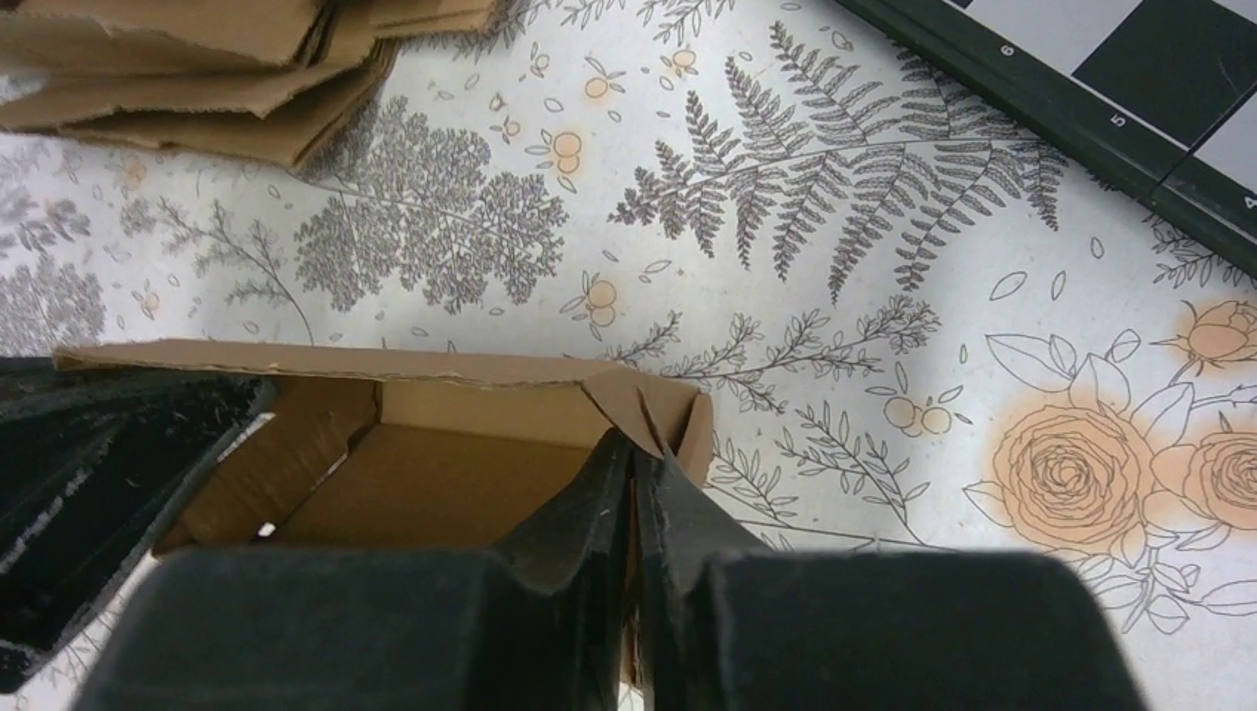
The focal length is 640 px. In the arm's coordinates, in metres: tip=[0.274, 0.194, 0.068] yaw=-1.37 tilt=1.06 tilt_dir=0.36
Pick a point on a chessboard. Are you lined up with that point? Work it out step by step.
Chessboard: pixel (1124, 74)
Spot straight below the gripper: (688, 448)
Gap right in the image ≈ 0.127 m
Gap up in the image ≈ 0.099 m
Image right, in the arm's axes = (cos(yaw), sin(yaw)) = (cos(-1.37), sin(-1.37)) = (0.199, -0.980)
Image up, in the arm's axes = (-sin(yaw), cos(yaw)) = (0.980, 0.199)
Move = gap right × image right + gap up × image up = 0.127 × (0.199, -0.980) + 0.099 × (0.980, 0.199) = (0.122, -0.105) m
Target = tip + move = (0.274, 0.194) + (0.122, -0.105) = (0.396, 0.089) m
Distance to move = √(0.122² + (-0.105)²) = 0.161 m
Lined up (within 0.02 m)? 0.161 ≥ 0.02, so no
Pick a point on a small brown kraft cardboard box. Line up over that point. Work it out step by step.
Small brown kraft cardboard box: pixel (417, 448)
Spot straight below the gripper: (688, 448)
Gap right in the image ≈ -0.092 m
Gap up in the image ≈ 0.001 m
Image right, in the arm's axes = (cos(yaw), sin(yaw)) = (cos(-1.37), sin(-1.37)) = (0.199, -0.980)
Image up, in the arm's axes = (-sin(yaw), cos(yaw)) = (0.980, 0.199)
Move = gap right × image right + gap up × image up = -0.092 × (0.199, -0.980) + 0.001 × (0.980, 0.199) = (-0.017, 0.090) m
Target = tip + move = (0.274, 0.194) + (-0.017, 0.090) = (0.257, 0.284) m
Distance to move = √((-0.017)² + 0.090²) = 0.092 m
Already lined up (within 0.02 m)? 0.092 ≥ 0.02, so no
